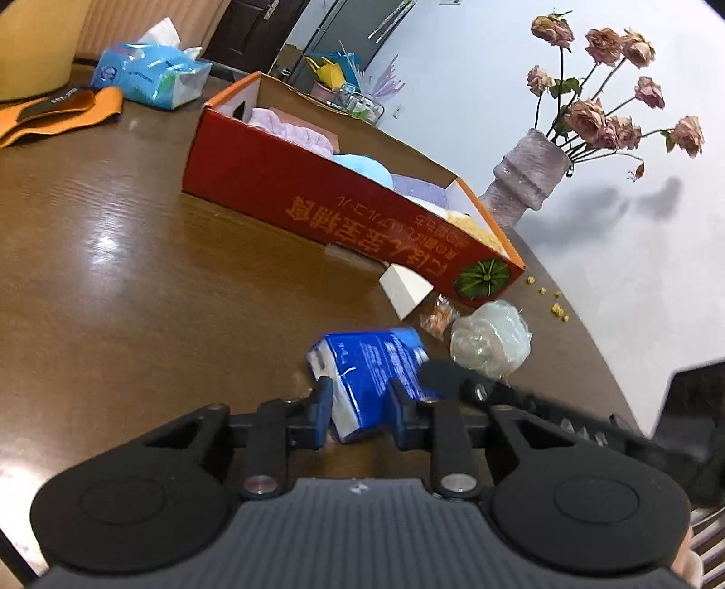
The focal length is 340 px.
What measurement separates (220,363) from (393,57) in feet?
8.560

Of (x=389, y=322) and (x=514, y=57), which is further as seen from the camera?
(x=514, y=57)

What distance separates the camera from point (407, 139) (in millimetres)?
1552

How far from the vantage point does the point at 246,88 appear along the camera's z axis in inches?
11.04

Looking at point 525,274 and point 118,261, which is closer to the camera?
point 118,261

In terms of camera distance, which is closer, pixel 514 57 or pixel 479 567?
pixel 479 567

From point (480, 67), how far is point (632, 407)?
4.658 ft

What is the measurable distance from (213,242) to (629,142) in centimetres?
70.2

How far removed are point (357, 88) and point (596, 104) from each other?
2.019 m

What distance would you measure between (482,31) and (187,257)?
1.783 metres

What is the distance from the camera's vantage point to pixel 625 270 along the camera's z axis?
1.881 feet

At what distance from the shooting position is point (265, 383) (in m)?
0.160

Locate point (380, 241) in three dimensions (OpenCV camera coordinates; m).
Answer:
(0.015, -0.049, 0.274)

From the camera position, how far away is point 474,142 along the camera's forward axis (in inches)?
44.40

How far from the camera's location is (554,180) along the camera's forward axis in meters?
0.587

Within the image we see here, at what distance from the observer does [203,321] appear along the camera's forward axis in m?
0.164

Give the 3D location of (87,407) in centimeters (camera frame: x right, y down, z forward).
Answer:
(-11.2, 4.3, 10.0)

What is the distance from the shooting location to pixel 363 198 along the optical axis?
0.242 metres

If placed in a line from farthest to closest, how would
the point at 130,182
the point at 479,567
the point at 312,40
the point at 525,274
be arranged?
1. the point at 312,40
2. the point at 525,274
3. the point at 130,182
4. the point at 479,567

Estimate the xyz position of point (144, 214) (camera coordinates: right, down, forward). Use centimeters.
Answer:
(-14.3, -5.8, 18.5)

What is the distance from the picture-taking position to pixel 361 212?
251 millimetres

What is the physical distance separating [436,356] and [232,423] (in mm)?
186

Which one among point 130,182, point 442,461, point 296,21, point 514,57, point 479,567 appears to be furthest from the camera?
point 296,21
